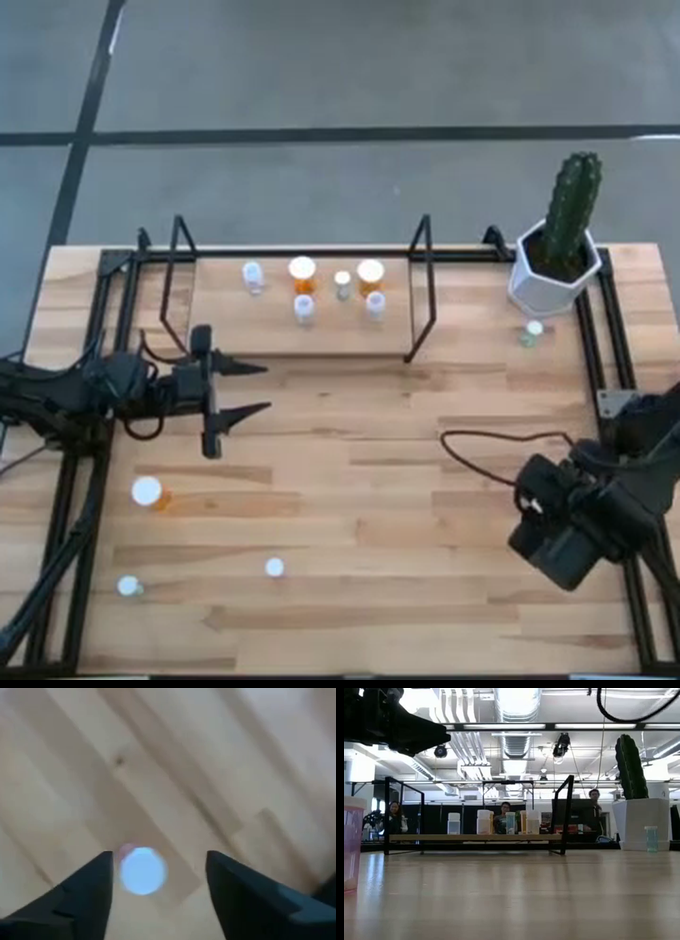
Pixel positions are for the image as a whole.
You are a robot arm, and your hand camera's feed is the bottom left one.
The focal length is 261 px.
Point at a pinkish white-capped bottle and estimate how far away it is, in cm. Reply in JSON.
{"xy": [143, 870], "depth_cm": 15.9}
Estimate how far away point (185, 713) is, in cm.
21.5
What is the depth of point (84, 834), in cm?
20.9
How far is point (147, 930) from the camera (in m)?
0.22
